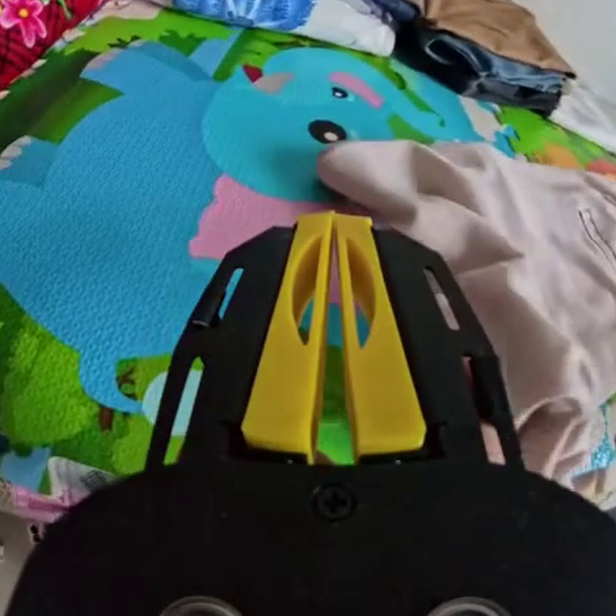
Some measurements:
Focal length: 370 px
Which is closer: the point at x=406, y=5, the point at x=384, y=431?
The point at x=384, y=431

Would the point at x=596, y=126 be farther from the viewpoint than the point at x=409, y=87? Reply YES or NO.
YES

When you look at this photo, can you tell me which of the two, the point at x=83, y=202 or the point at x=254, y=126, is positioned farther away from the camera that took it?
The point at x=254, y=126

